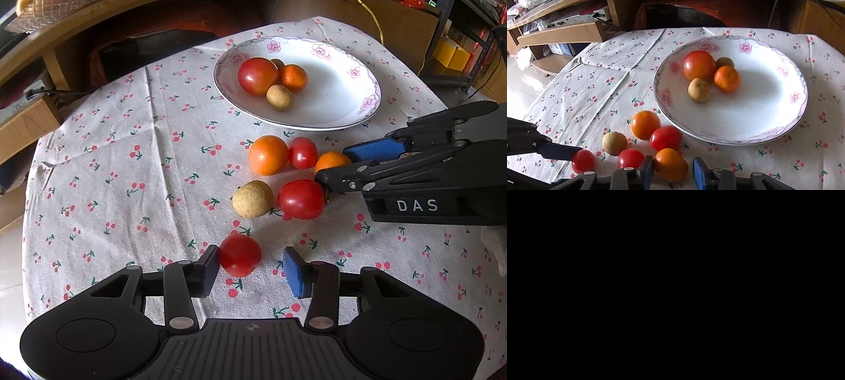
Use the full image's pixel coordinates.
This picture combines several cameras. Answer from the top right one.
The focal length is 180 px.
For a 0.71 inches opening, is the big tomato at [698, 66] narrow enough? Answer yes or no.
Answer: No.
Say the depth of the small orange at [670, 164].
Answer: Approx. 5.3 inches.
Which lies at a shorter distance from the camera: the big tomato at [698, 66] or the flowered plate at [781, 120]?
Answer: The flowered plate.
